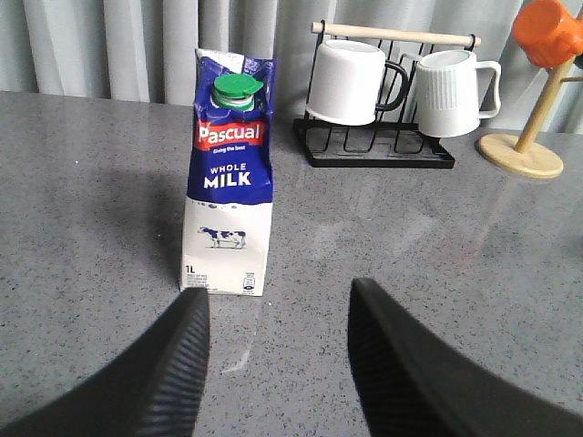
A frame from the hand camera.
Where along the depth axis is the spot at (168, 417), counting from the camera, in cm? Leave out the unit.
7.9
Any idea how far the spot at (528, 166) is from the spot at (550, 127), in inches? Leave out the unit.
9.1
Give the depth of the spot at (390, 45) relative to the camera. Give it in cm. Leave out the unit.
63.6
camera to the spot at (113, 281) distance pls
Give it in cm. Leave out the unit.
40.2
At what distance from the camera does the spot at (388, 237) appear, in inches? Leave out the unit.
20.3
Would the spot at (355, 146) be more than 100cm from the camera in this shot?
nope
